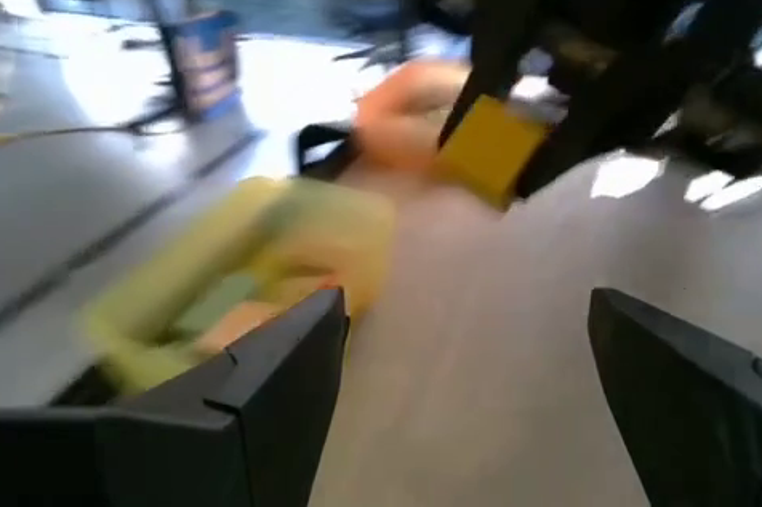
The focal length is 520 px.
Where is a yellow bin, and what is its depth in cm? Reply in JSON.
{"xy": [290, 226], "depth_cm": 43.8}
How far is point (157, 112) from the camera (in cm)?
275.5
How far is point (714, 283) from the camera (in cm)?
41.2
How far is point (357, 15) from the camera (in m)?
2.873
